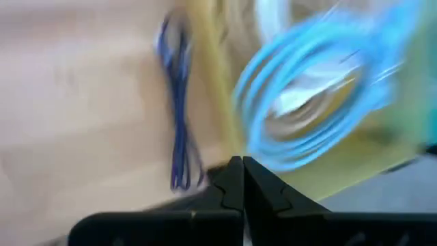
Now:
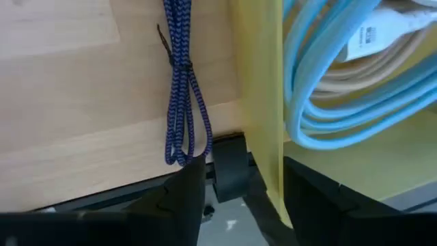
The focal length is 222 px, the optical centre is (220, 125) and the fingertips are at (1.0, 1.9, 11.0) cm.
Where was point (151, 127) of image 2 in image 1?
[160, 167]
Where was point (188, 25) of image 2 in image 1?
[183, 98]
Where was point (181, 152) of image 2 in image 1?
[180, 183]
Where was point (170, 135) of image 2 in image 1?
[173, 171]
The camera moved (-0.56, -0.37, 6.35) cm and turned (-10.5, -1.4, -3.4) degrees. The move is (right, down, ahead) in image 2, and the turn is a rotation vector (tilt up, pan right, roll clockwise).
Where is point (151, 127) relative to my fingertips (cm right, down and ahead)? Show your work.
In image 1: (160, 167)
Lens distortion: small, but the shift is too small to rely on once the turn is undone
Depth ≈ 13.5 cm
Right of the camera = (x - centre x) × depth / focal length = (151 - 220) × 13.5 / 222 = -4.2 cm
Down from the camera = (y - centre y) × depth / focal length = (127 - 125) × 13.5 / 222 = 0.1 cm
Offset = (right, down, depth) - fingertips = (-4.2, 0.1, 13.5) - (1.0, 1.9, 11.0) = (-5.2, -1.8, 2.5) cm
Between the fingers? no
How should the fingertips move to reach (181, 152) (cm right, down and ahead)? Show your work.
In image 1: (180, 183)
Lens distortion: small
Corrected for the turn = (180, 183) rotated by (10.5, 1.4, 3.4) degrees = (185, 139)
Shift in y = 139 - 152 = -13 px
Pixels from centre = 139 - 125 = 14 px
Depth = (focal length × move down - pixels from centre × move ahead) / shift = (222 × (-0.37) - 14 × 6.35) / (-13) = (-82.14 - 88.9) / (-13) = -171.04 / (-13) = 13.2 cm
Right of the camera = (x - centre x) × depth / focal length = (181 - 220) × 13.2 / 222 = -2.3 cm
Down from the camera = (y - centre y) × depth / focal length = (152 - 125) × 13.2 / 222 = 1.6 cm
Offset = (right, down, depth) - fingertips = (-2.3, 1.6, 13.2) - (1.0, 1.9, 11.0) = (-3.3, -0.3, 2.2) cm
Between the fingers? no
